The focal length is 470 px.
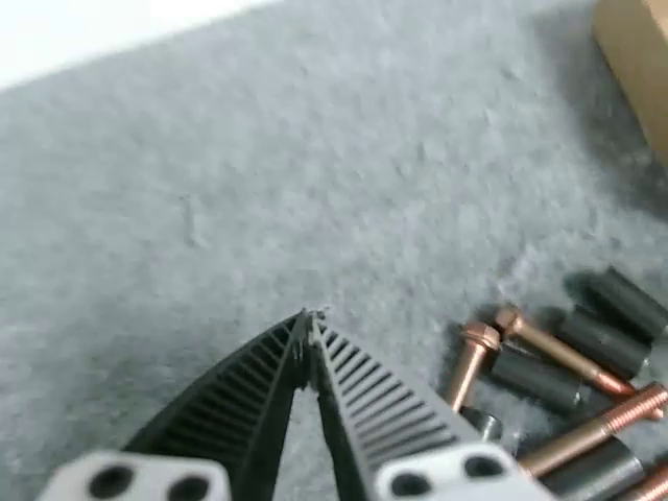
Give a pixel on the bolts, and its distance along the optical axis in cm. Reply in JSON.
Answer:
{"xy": [470, 365], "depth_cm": 20.5}

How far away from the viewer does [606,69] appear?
0.277m

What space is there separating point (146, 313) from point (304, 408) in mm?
111

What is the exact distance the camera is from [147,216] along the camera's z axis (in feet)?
1.002

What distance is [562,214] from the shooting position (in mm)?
239

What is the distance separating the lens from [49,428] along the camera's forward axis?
9.86 inches

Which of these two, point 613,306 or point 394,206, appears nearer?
point 613,306

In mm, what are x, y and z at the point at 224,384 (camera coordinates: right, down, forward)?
(-23, 28, 99)

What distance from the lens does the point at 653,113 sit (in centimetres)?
23.6

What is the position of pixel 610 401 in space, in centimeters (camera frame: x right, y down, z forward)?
(11.4, 6.1, 19.5)

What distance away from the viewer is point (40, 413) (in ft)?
0.839

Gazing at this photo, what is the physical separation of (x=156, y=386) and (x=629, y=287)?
0.232 metres

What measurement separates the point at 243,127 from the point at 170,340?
15.2 centimetres

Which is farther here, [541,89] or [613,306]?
[541,89]

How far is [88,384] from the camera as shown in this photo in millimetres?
257

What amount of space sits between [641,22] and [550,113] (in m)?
0.059

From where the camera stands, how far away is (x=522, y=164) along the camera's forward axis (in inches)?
10.19

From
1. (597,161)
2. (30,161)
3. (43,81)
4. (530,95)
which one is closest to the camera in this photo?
(597,161)
